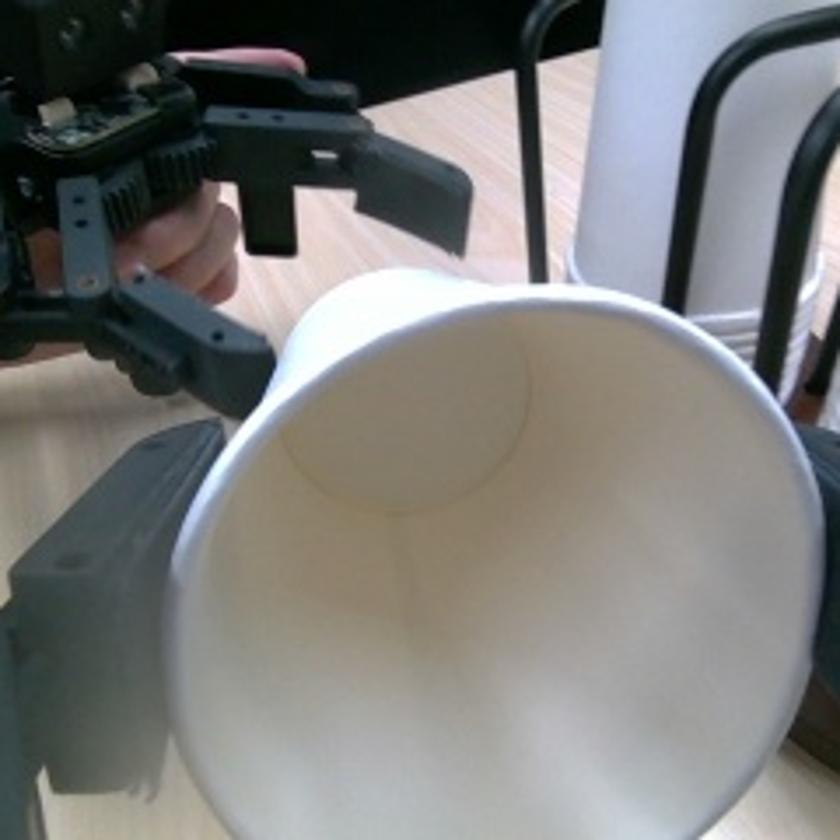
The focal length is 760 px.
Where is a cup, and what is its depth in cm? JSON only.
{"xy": [491, 579], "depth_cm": 12.7}
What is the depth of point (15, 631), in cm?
6.4
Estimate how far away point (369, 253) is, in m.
0.37
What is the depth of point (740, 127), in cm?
17.9
